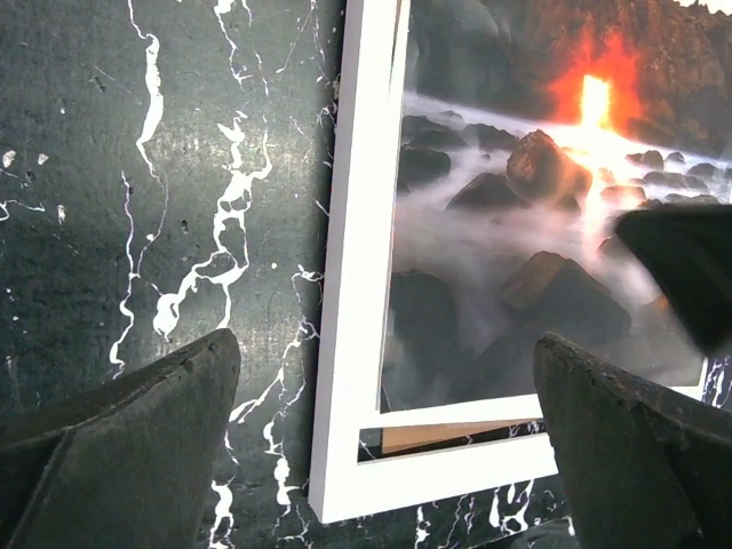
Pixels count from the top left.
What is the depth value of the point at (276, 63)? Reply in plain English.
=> The camera is separated from the point at (276, 63) by 25.5 cm.
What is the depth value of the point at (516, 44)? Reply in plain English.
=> The camera is separated from the point at (516, 44) by 31.2 cm.
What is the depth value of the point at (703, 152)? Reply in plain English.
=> The camera is separated from the point at (703, 152) by 39.2 cm.
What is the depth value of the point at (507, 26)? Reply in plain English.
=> The camera is separated from the point at (507, 26) by 30.8 cm.
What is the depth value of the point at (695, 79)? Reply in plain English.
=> The camera is separated from the point at (695, 79) by 38.1 cm.
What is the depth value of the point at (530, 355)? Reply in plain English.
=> The camera is separated from the point at (530, 355) by 35.1 cm.
